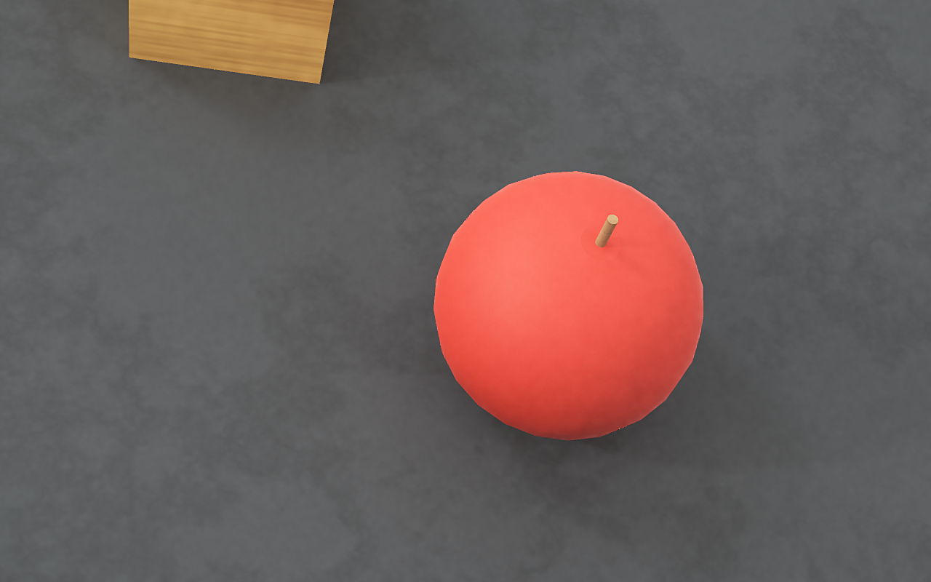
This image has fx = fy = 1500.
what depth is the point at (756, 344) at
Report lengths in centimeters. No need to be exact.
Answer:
Approximately 41 centimetres
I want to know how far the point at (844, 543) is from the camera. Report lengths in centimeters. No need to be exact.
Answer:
Approximately 38 centimetres
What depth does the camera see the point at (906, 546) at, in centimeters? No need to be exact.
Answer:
Approximately 38 centimetres
